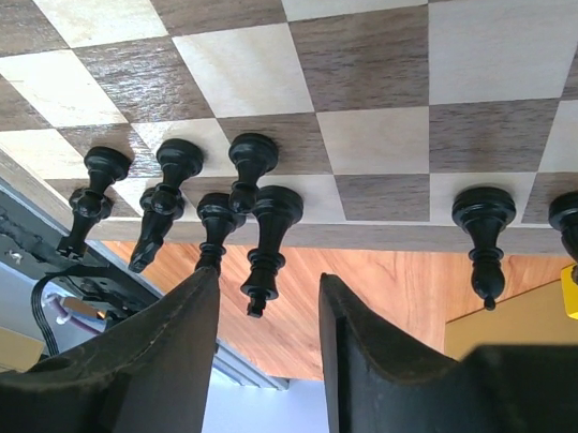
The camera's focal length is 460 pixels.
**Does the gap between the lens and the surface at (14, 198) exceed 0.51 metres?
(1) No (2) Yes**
1

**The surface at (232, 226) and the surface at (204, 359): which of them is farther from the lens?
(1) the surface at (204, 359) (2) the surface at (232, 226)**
2

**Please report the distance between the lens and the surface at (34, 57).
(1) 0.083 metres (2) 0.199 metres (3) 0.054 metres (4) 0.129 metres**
4

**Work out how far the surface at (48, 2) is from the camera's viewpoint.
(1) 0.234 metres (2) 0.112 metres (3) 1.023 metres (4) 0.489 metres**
2

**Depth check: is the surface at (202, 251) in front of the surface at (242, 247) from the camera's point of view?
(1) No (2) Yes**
2

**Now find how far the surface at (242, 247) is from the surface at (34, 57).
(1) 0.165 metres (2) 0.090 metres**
1

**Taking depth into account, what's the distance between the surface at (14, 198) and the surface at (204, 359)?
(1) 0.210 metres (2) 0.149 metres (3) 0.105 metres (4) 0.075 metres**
1

